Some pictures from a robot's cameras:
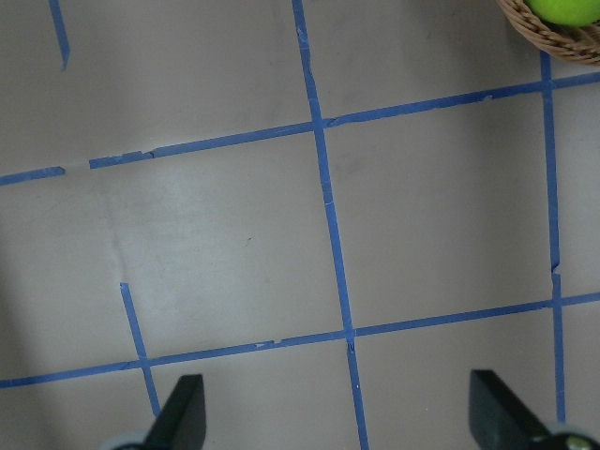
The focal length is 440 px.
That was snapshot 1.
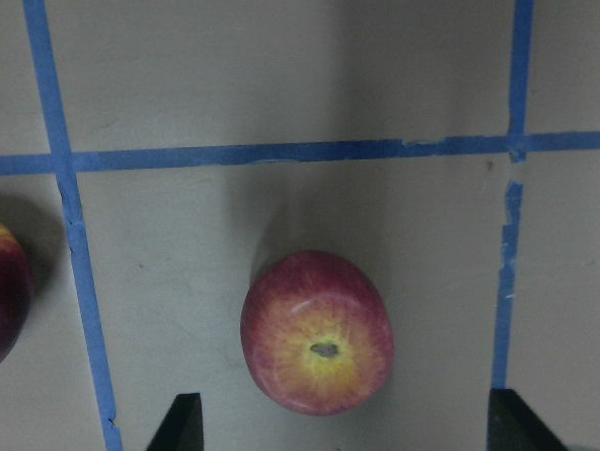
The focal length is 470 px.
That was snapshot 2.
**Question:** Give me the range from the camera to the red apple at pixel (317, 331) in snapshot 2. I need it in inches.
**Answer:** 8.3

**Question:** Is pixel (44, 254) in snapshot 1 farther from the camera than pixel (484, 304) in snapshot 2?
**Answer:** yes

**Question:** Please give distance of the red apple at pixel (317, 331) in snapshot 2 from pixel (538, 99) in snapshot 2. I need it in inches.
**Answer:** 6.6

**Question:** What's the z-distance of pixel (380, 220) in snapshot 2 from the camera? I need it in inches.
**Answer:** 10.1

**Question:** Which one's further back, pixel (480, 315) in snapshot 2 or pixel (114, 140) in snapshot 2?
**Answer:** pixel (480, 315) in snapshot 2

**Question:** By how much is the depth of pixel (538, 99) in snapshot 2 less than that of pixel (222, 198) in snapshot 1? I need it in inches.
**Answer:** 9.0

